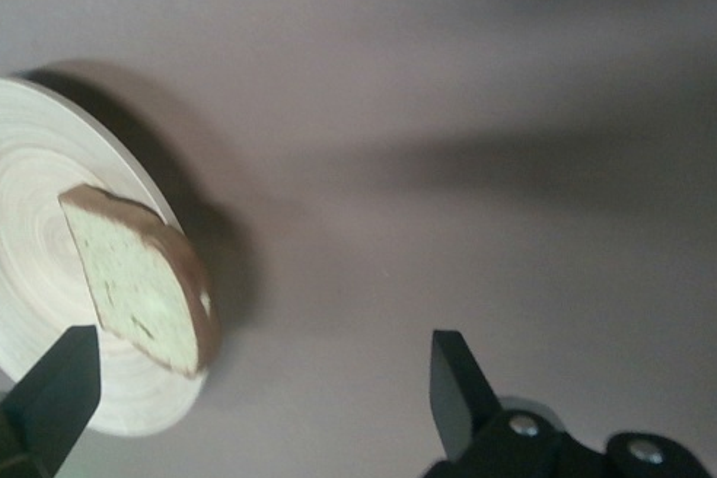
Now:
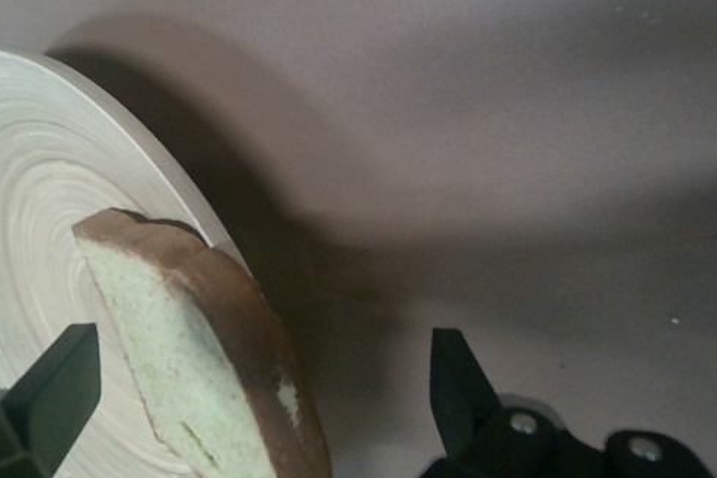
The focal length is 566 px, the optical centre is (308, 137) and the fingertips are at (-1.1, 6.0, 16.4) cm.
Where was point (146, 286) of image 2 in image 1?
[125, 242]
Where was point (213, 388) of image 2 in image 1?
[164, 296]
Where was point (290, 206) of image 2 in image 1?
[205, 196]
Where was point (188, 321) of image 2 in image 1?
[155, 263]
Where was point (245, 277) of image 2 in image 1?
[186, 242]
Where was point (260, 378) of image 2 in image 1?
[193, 292]
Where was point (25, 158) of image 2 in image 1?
[16, 142]
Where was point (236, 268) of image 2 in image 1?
[181, 237]
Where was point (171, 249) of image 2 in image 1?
[145, 224]
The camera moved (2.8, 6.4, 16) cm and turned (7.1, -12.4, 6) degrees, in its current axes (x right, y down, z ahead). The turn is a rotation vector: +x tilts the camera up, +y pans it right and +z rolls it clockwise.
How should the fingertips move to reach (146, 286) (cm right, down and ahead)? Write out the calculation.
In image 1: (125, 242)
Lens distortion: small
With the camera's turn undone = (125, 242) rotated by (-7.1, 12.4, -6) degrees = (265, 323)
Parallax in x = 265 - 146 = 119 px
Pixels from centre = 265 - 308 = -43 px
Depth = (focal length * move right - pixels from centre * move ahead) / parallax = (566 * 2.8 - (-43) * 16) / 119 = (1584.8 - (-688)) / 119 = 2272.8 / 119 = 19.1 cm
Right of the camera = (x - centre x) * depth / focal length = (146 - 308) * 19.1 / 566 = -5.5 cm
Down from the camera = (y - centre y) * depth / focal length = (286 - 137) * 19.1 / 566 = 5.0 cm
From the fingertips = (right, down, depth) - fingertips = (-5.5, 5.0, 19.1) - (-1.1, 6.0, 16.4) = (-4.4, -1.0, 2.7) cm
Would closing now pinch that exact spot? no
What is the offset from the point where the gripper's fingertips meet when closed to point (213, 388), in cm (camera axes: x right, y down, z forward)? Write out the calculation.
In image 1: (164, 296)
Lens distortion: small
With the camera's turn undone = (164, 296) rotated by (-7.1, 12.4, -6) degrees = (307, 377)
Parallax in x = 307 - 213 = 94 px
Pixels from centre = 307 - 308 = -1 px
Depth = (focal length * move right - pixels from centre * move ahead) / parallax = (566 * 2.8 - (-1) * 16) / 94 = (1584.8 - (-16)) / 94 = 1600.8 / 94 = 17.0 cm
Right of the camera = (x - centre x) * depth / focal length = (213 - 308) * 17.0 / 566 = -2.9 cm
Down from the camera = (y - centre y) * depth / focal length = (388 - 137) * 17.0 / 566 = 7.5 cm
From the fingertips = (right, down, depth) - fingertips = (-2.9, 7.5, 17.0) - (-1.1, 6.0, 16.4) = (-1.8, 1.5, 0.6) cm
Would closing now pinch that exact spot? maybe
